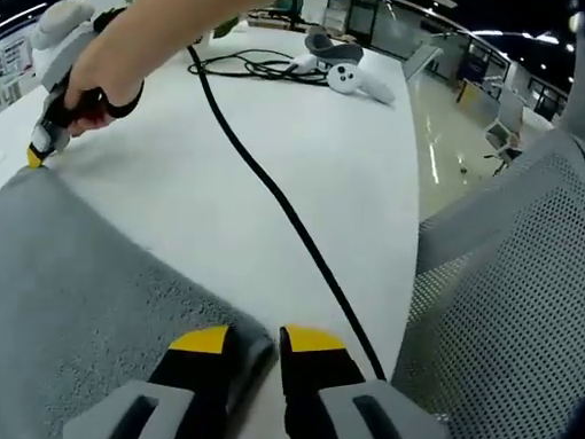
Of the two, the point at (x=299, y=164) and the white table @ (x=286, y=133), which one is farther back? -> It would be the white table @ (x=286, y=133).
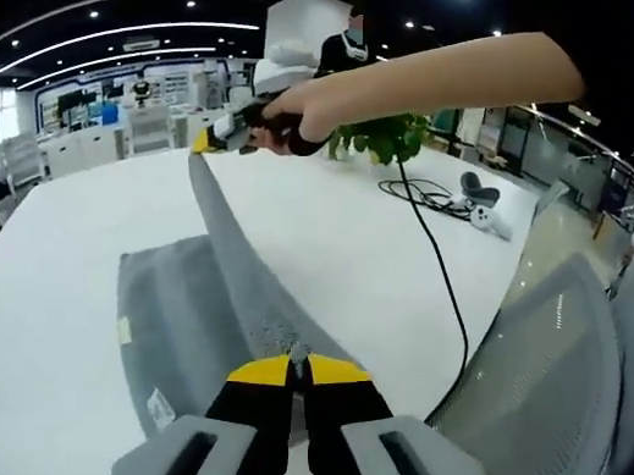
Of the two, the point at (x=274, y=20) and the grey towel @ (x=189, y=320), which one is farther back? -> It would be the point at (x=274, y=20).
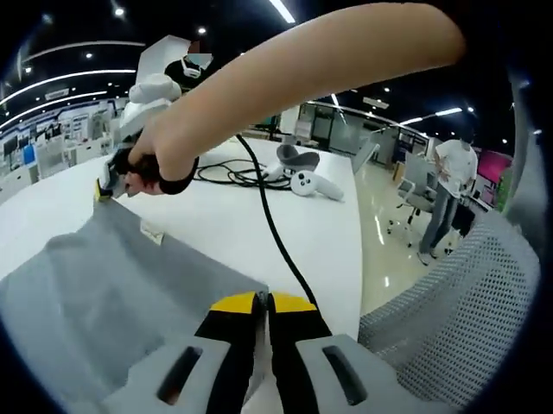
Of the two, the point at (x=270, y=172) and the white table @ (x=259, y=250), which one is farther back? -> It would be the point at (x=270, y=172).
